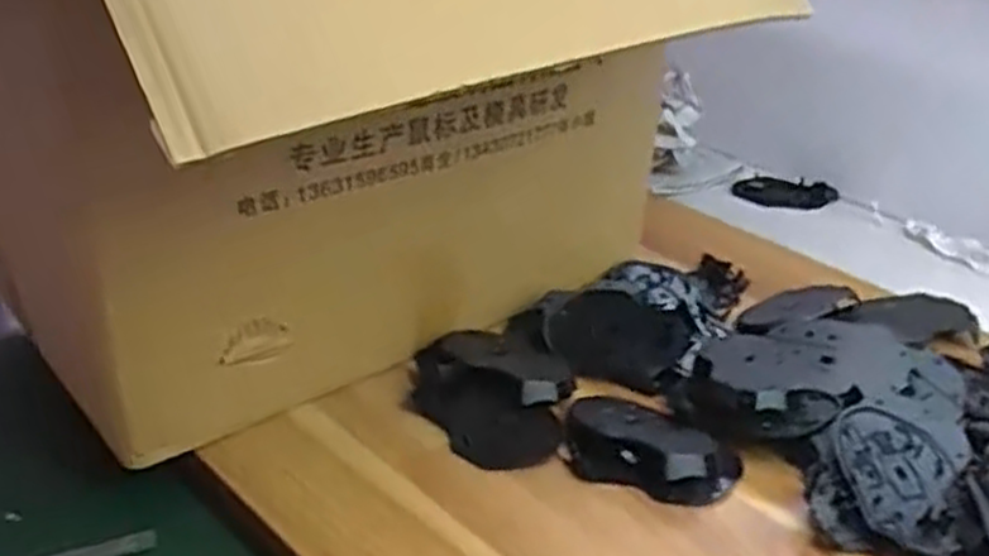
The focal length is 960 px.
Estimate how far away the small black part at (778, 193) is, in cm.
114.2
